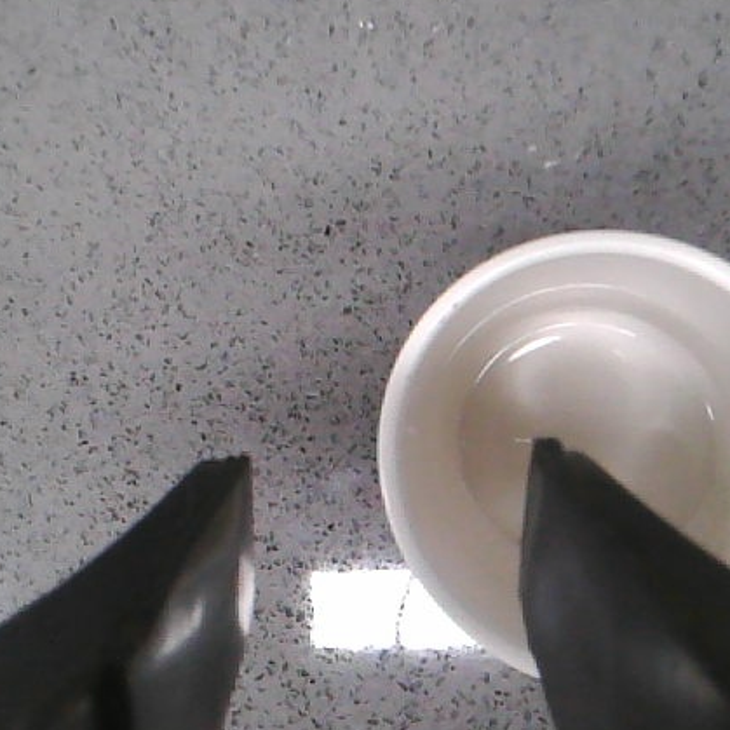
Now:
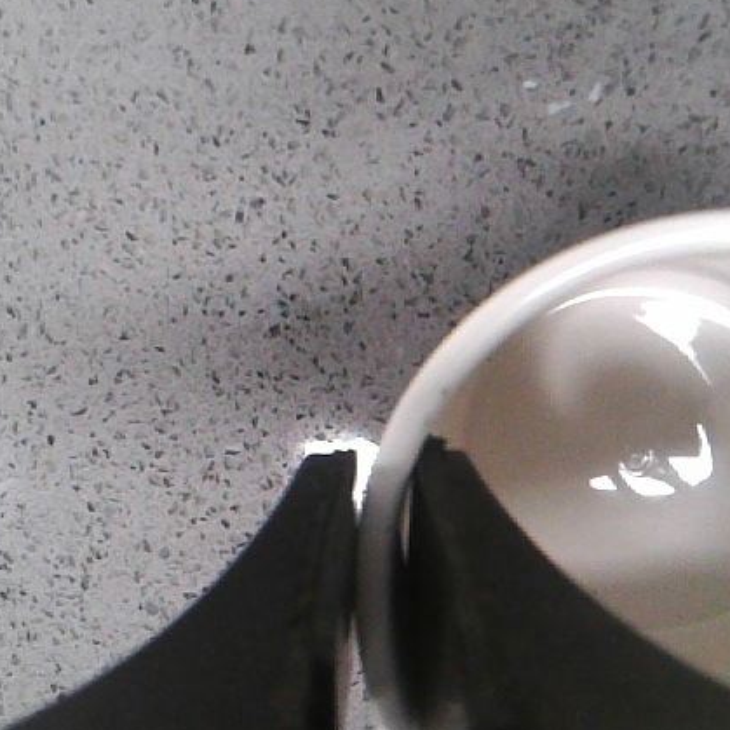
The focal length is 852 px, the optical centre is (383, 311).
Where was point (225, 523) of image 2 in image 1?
[304, 451]
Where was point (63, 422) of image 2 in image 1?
[189, 375]
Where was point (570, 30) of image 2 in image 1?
[560, 112]
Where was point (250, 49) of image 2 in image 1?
[341, 120]
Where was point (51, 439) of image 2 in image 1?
[179, 388]
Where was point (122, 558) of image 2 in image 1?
hidden
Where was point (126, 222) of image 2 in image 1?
[246, 233]
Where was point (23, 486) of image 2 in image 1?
[155, 423]
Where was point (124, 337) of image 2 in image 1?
[239, 314]
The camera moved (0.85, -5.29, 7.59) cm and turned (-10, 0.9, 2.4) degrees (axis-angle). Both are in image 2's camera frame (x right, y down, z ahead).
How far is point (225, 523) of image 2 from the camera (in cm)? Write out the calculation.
In image 1: (304, 451)
Lens distortion: small
Corrected for the turn = (304, 451) rotated by (10, -0.9, -2.4) degrees = (294, 305)
Disparity in y = 305 - 523 = -218 px
Pixels from centre = 305 - 311 = -6 px
Depth = (focal length * move down - pixels from centre * move ahead) / disparity = (852 * (-5.29) - (-6) * 7.59) / (-218) = (-4507.08 - (-45.54)) / (-218) = -4461.54 / (-218) = 20.5 cm
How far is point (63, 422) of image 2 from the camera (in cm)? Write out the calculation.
In image 1: (189, 375)
Lens distortion: small
Corrected for the turn = (189, 375) rotated by (10, -0.9, -2.4) degrees = (174, 234)
Disparity in y = 234 - 422 = -188 px
Pixels from centre = 234 - 311 = -77 px
Depth = (focal length * move down - pixels from centre * move ahead) / disparity = (852 * (-5.29) - (-77) * 7.59) / (-188) = (-4507.08 - (-584.43)) / (-188) = -3922.65 / (-188) = 20.9 cm
